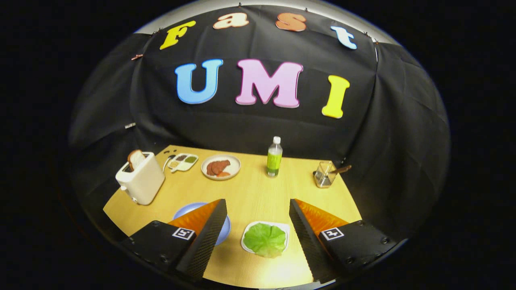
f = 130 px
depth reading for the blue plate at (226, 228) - 34.3cm
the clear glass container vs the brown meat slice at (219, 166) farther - the brown meat slice
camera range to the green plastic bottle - 54.3cm
